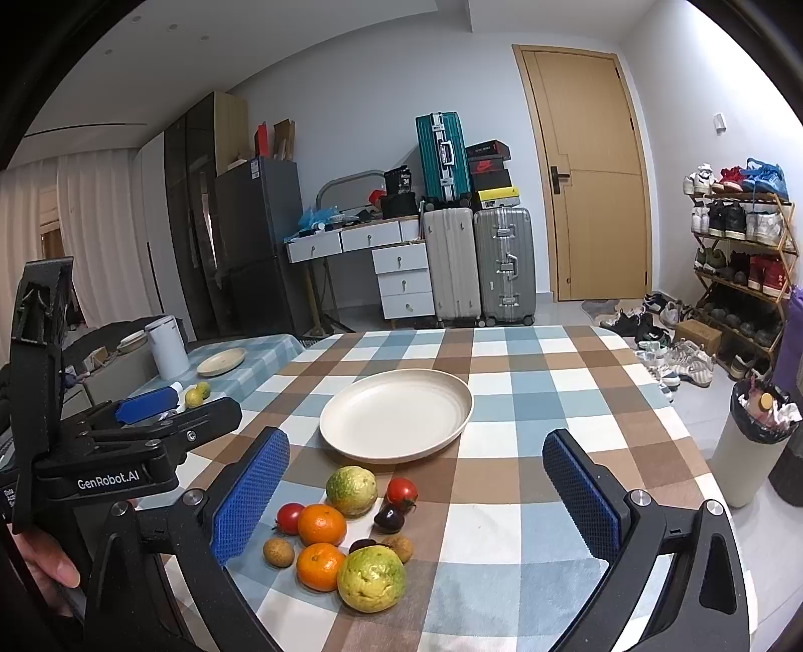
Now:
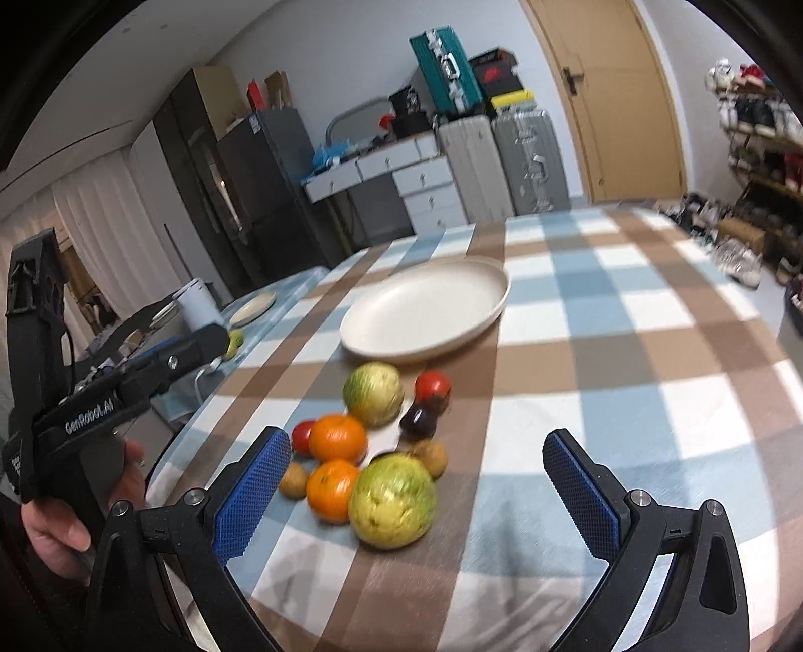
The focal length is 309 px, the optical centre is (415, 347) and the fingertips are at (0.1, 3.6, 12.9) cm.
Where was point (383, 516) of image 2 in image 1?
[370, 590]
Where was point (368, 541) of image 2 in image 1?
[353, 607]
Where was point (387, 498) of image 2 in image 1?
[373, 577]
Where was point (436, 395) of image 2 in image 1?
[406, 499]
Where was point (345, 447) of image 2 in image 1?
[331, 533]
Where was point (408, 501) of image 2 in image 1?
[388, 580]
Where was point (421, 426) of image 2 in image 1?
[393, 522]
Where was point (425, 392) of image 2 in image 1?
[397, 496]
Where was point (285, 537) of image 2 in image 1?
[270, 598]
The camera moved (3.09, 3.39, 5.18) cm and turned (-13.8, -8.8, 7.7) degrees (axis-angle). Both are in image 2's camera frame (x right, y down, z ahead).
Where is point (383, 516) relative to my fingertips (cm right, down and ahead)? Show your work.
In image 1: (370, 590)
Lens distortion: significant, but it mostly cancels in the depth
With the camera's turn undone = (370, 590) rotated by (13.8, 8.8, -7.7) degrees = (444, 487)
Shift in x = 444 − 383 = 61 px
Pixels from centre = 444 − 415 = 29 px
Depth = (focal length × move right − pixels from centre × move ahead) / shift = (309 × 3.09 − 29 × 5.18) / 61 = (954.81 − 150.22) / 61 = 804.59 / 61 = 13.2 cm
Right of the camera ≈ -1.6 cm
Down from the camera ≈ 8.1 cm
Offset = (right, down, depth) − fingertips = (-1.6, 8.1, 13.2) − (0.1, 3.6, 12.9) = (-1.7, 4.5, 0.3) cm
Between the fingers? no
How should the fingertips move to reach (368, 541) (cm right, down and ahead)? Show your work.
In image 1: (353, 607)
Lens distortion: significant, but it mostly cancels in the depth
With the camera's turn undone = (353, 607) rotated by (13.8, 8.8, -7.7) degrees = (432, 500)
Shift in x = 432 − 368 = 64 px
Pixels from centre = 432 − 415 = 17 px
Depth = (focal length × move right − pixels from centre × move ahead) / shift = (309 × 3.09 − 17 × 5.18) / 64 = (954.81 − 88.06) / 64 = 866.75 / 64 = 13.5 cm
Right of the camera ≈ -2.4 cm
Down from the camera ≈ 10.1 cm
Offset = (right, down, depth) − fingertips = (-2.4, 10.1, 13.5) − (0.1, 3.6, 12.9) = (-2.5, 6.5, 0.6) cm
Between the fingers? no
